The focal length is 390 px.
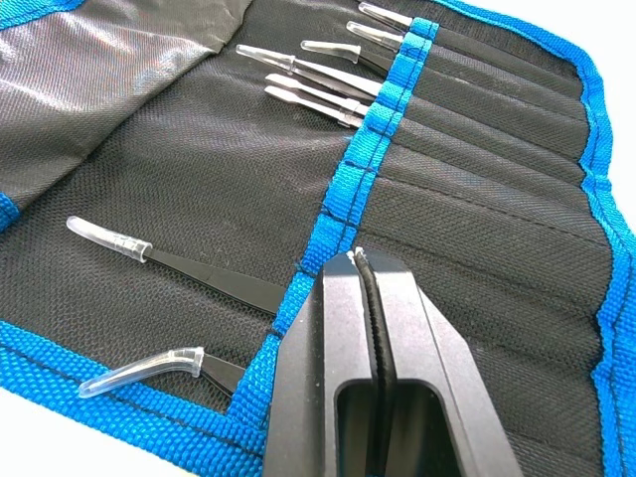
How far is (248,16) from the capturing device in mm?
187

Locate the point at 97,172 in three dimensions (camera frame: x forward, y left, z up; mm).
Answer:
(121, 69, 19)

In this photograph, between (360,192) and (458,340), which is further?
(360,192)

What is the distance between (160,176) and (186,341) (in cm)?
5.4

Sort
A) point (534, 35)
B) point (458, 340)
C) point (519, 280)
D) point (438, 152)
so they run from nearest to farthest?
point (458, 340) < point (519, 280) < point (438, 152) < point (534, 35)

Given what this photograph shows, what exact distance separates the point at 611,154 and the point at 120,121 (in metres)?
0.19

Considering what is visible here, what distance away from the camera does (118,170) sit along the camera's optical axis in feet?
0.40

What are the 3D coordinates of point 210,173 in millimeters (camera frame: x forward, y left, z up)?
(126, 35, 20)

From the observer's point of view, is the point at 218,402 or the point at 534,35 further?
the point at 534,35

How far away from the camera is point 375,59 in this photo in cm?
17.9

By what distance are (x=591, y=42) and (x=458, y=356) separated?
24.3 centimetres

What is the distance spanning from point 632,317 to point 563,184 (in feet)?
0.19

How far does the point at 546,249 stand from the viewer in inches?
4.77

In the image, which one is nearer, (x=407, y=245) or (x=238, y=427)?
(x=238, y=427)

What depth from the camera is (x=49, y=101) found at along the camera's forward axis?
0.13 metres

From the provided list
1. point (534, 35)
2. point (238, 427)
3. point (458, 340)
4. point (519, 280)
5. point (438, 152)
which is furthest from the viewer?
point (534, 35)

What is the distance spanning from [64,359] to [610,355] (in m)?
0.14

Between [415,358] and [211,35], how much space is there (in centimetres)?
16.9

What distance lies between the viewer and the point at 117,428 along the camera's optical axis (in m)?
0.09

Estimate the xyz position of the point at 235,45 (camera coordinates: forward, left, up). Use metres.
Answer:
(0.174, 0.037, 0.085)

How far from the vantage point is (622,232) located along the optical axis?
0.447ft

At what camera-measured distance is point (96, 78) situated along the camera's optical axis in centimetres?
14.3

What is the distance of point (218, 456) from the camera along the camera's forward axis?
84 millimetres
